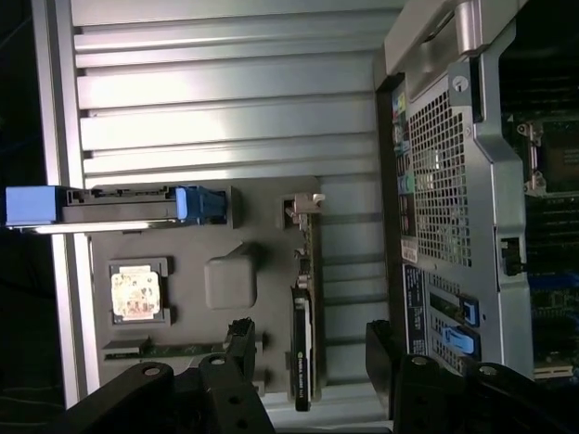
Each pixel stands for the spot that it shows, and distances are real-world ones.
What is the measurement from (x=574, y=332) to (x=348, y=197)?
250mm

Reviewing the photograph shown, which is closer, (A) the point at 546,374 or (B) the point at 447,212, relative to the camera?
(B) the point at 447,212

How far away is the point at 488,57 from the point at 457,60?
16 millimetres

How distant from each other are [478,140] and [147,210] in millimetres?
187

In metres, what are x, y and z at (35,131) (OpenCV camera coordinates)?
(-0.821, -0.278, 1.175)

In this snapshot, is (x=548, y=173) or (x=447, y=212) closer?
(x=447, y=212)

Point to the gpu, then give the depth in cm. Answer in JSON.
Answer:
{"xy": [302, 337], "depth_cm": 27.5}

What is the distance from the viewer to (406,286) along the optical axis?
1.116ft

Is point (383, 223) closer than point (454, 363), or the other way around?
point (454, 363)

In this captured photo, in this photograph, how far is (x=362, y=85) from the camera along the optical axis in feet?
1.155

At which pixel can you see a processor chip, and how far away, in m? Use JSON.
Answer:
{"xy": [135, 293], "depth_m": 0.331}

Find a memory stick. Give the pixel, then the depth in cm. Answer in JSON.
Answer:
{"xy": [173, 347], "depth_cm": 34.1}

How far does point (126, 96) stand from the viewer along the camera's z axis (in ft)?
1.156

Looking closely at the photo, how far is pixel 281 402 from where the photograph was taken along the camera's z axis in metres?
0.357

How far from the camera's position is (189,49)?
352 mm

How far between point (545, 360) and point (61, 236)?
47.4cm

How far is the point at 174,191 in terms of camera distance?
0.201 metres

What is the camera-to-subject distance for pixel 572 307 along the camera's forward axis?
1.116 ft

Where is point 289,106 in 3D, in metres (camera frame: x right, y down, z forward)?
(0.001, -0.107, 0.353)

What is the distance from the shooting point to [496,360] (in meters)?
0.194
